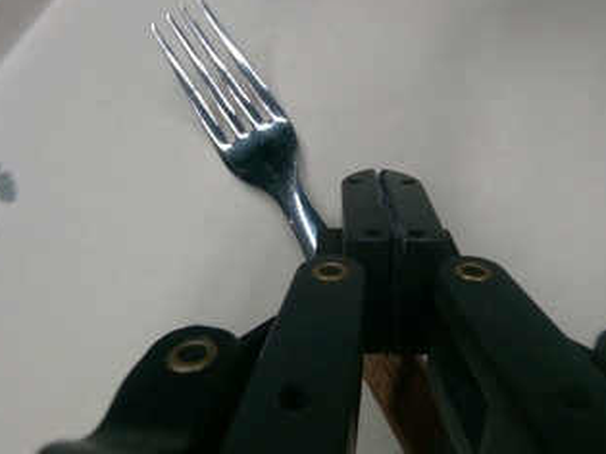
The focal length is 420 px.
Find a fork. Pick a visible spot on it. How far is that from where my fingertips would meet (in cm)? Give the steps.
Where the fingertips would meet: pixel (387, 230), depth: about 11.2 cm
Fork: pixel (258, 147), depth: about 13.0 cm
Forward = object depth - fingertip depth = 13.0 - 11.2 = 1.8 cm
Right of the fingertips: about -3.8 cm
Down from the fingertips: about -2.6 cm
Distance = sqrt(forward^2 + right^2 + down^2) = sqrt(1.8^2 + (-3.8)^2 + (-2.6)^2) = 4.9 cm
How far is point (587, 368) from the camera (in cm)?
5.4
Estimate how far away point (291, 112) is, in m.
0.14
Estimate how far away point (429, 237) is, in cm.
7.9
